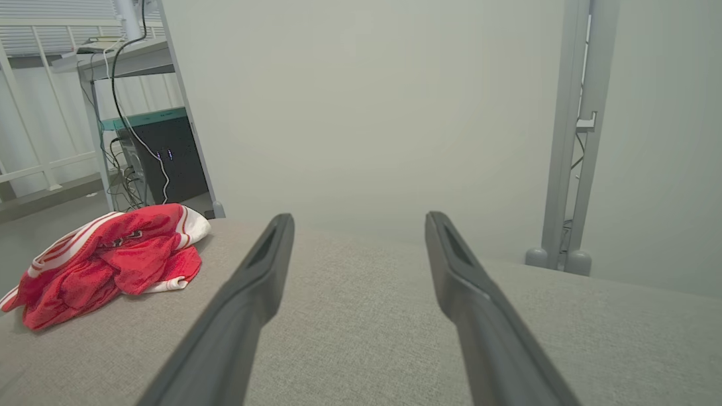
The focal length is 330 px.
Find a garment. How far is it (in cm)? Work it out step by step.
Position in the image: (110, 260)
Edges: (90, 221), (113, 298)
Apparent size = sqrt((113 - 90)^2 + (298 - 221)^2) = 80 px
Real size: about 9.6 cm
Distance from the camera = focal length * real size / apparent size = 330 * 9.6 / 80 = 39.6 cm
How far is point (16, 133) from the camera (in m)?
1.56
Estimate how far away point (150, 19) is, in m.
1.04
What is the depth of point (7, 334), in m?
0.34
